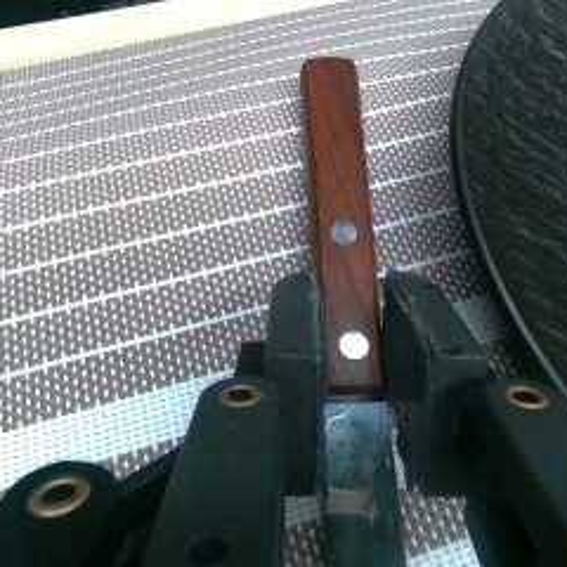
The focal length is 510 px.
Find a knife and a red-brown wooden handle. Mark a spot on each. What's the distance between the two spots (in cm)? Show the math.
Knife: at (360, 518), depth ≈ 8.1 cm
Red-brown wooden handle: at (329, 76), depth ≈ 12.3 cm
Difference in the image plane ≈ 8.7 cm
Depth difference = 12.3 - 8.1 = 4.2 cm
Distance = sqrt(difference in the image plane^2 + depth difference^2) = sqrt(8.7^2 + 4.2^2) = 9.7 cm
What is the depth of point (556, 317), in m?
0.095
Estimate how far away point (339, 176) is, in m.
0.107
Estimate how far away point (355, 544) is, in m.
0.079
